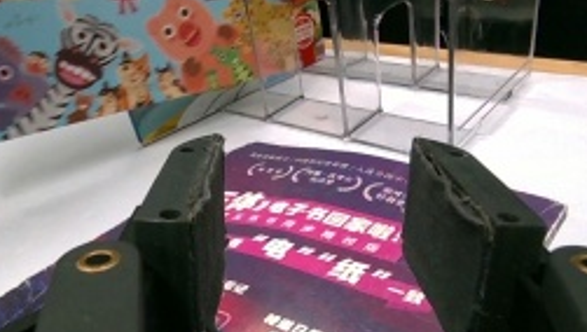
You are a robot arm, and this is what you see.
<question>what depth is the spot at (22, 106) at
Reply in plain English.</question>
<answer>Close to 347 millimeters.</answer>
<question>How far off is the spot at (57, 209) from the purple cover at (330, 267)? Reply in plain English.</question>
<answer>My estimate is 238 millimeters.</answer>
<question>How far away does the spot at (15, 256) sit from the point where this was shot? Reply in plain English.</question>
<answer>310 millimeters, roughly.</answer>
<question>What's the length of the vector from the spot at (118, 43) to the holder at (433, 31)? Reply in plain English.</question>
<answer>Estimated: 257 millimeters.</answer>
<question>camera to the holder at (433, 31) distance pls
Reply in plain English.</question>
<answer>The depth is 433 millimeters.</answer>
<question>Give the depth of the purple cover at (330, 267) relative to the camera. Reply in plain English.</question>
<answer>The purple cover at (330, 267) sits about 194 millimeters away.</answer>
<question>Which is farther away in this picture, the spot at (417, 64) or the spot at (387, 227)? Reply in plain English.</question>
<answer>The spot at (417, 64) is deeper.</answer>
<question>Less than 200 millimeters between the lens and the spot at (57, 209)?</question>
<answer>no</answer>
